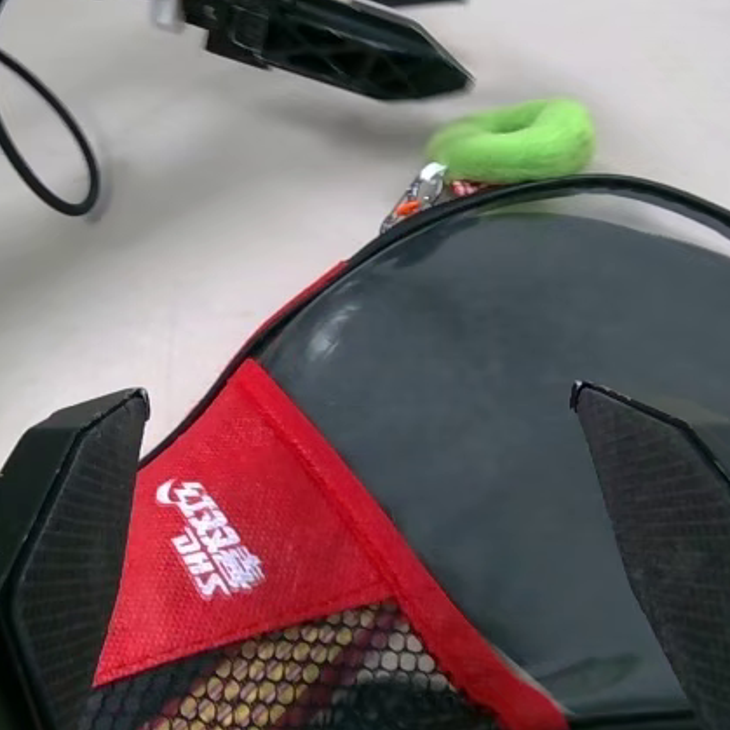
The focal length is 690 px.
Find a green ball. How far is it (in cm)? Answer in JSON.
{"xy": [537, 140], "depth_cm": 24.9}
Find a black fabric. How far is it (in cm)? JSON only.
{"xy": [438, 359], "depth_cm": 20.6}
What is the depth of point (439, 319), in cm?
21.3
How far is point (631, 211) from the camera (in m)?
0.245
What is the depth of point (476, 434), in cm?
19.0
